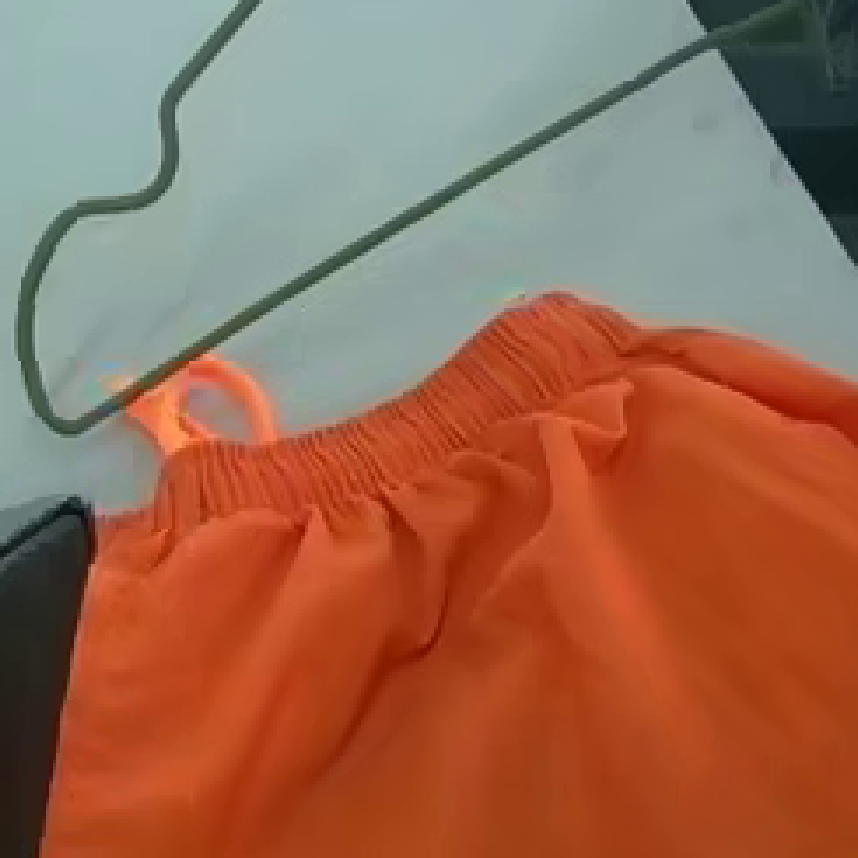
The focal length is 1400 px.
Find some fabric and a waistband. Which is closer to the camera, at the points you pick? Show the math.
Fabric: at (565, 849), depth ≈ 25.2 cm
Waistband: at (558, 341), depth ≈ 32.8 cm
Comparison: 25.2 < 32.8
Closer: fabric
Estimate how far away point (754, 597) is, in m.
0.27
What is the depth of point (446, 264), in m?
0.42
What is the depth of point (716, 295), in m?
0.39
